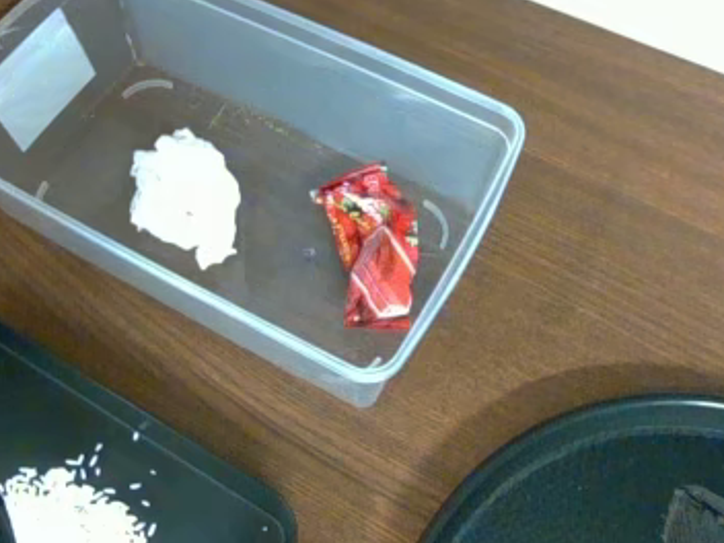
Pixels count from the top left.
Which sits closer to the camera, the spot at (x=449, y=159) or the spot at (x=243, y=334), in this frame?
The spot at (x=243, y=334)
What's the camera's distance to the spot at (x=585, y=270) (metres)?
About 0.453 m
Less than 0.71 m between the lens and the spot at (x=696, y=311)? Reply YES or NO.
YES
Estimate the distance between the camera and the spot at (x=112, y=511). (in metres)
About 0.369 m
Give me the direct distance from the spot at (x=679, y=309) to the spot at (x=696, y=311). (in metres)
About 0.011 m
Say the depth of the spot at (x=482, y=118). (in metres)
About 0.396 m
